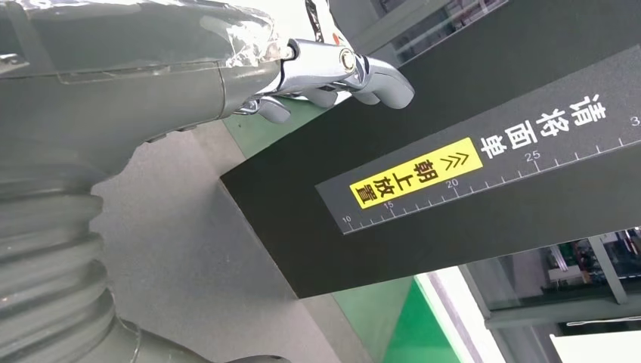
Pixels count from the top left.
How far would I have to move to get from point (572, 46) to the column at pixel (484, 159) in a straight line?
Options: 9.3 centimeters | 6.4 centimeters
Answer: 6.4 centimeters
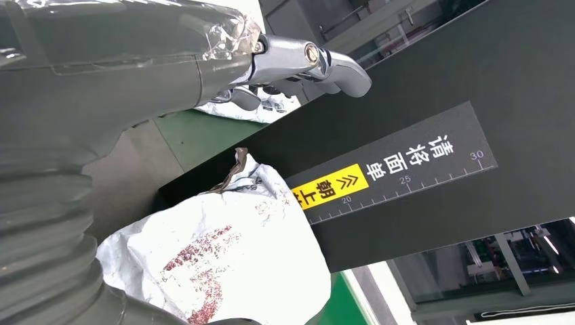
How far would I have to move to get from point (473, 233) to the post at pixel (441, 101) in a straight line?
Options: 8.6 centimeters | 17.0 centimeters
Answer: 8.6 centimeters
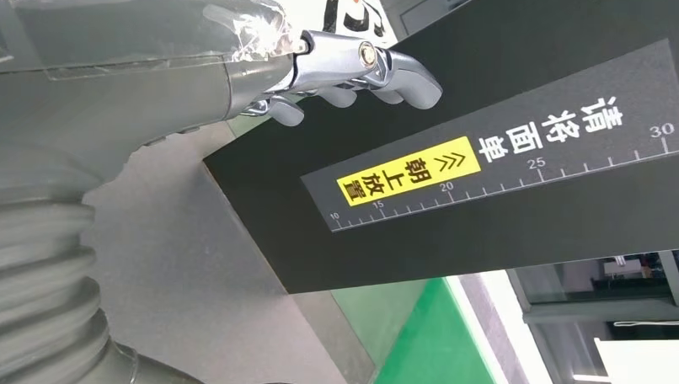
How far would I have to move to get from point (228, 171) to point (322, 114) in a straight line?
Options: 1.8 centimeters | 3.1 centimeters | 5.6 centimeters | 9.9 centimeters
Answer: 9.9 centimeters
